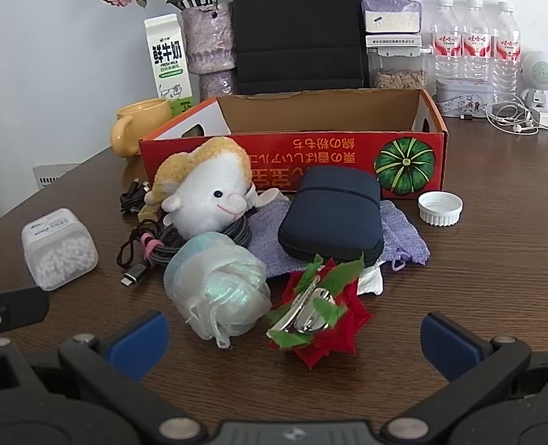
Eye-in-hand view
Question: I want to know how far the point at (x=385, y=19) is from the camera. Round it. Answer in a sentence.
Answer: The depth is 59 centimeters.

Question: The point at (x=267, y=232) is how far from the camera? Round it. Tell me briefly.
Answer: Around 31 centimeters.

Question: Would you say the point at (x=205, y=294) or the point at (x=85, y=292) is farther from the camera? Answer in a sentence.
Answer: The point at (x=85, y=292) is further away.

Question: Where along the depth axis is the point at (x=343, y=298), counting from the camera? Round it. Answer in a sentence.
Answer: The point at (x=343, y=298) sits about 21 centimeters away.

